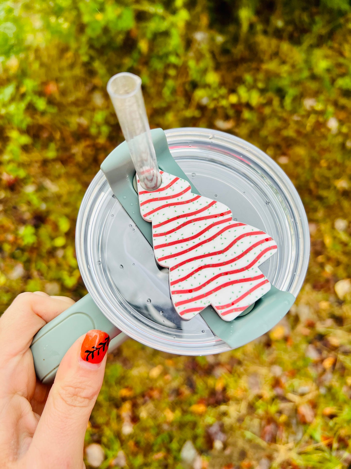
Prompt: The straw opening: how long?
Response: 11 mm

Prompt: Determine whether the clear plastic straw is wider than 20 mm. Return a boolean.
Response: false

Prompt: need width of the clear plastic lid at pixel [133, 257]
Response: 101 mm

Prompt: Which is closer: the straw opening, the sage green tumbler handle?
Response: the straw opening

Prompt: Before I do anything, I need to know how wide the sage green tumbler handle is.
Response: 26 mm

